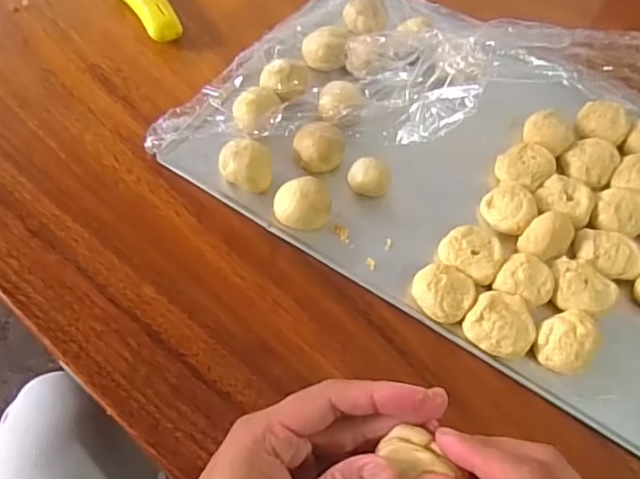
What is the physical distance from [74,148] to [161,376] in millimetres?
221

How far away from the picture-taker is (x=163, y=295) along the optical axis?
1.383 ft

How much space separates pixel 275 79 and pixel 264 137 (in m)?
0.07

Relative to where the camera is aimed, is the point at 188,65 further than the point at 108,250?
Yes

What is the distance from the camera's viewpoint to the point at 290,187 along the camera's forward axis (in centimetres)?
45.2

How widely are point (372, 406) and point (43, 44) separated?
481mm

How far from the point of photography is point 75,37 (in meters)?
0.55

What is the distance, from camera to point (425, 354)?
1.378 ft

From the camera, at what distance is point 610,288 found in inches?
17.59

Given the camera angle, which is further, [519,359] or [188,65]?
[188,65]

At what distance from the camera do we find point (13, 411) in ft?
1.79

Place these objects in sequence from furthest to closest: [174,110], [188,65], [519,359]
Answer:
[188,65]
[174,110]
[519,359]

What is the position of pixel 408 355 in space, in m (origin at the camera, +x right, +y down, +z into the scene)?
(0.065, 0.087, 0.419)

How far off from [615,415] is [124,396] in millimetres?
350

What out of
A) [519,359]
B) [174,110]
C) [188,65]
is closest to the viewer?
[519,359]

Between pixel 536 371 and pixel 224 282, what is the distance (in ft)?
0.80

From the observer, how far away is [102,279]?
42.1 cm

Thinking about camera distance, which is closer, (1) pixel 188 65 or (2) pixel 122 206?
(2) pixel 122 206

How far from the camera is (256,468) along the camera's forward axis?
0.853 feet

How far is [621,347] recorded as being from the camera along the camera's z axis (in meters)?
0.44

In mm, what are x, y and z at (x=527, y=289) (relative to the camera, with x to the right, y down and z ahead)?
(157, 40, 438)

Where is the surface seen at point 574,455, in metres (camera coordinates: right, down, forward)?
(0.177, 0.152, 0.397)

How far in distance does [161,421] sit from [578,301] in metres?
0.32
